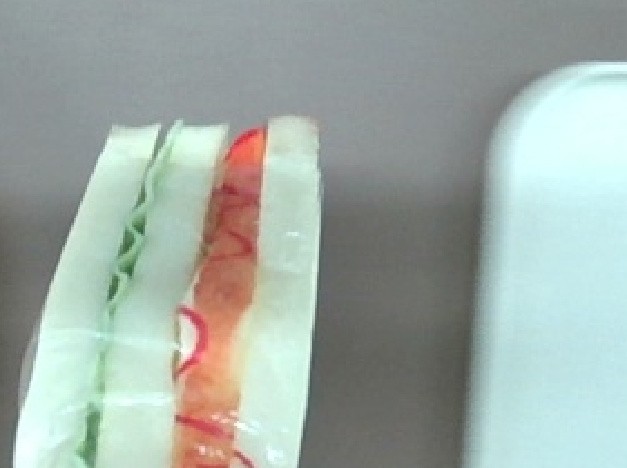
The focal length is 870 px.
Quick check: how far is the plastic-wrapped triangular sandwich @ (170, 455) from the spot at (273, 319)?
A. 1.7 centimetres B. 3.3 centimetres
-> B.
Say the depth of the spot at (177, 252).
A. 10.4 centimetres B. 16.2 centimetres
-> B.
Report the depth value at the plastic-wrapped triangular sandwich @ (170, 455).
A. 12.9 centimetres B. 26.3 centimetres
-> A.
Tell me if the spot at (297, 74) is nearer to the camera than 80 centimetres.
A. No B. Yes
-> B.
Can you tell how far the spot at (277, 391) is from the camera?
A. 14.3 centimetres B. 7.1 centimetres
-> A.
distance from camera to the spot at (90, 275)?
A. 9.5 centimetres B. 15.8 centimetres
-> B.
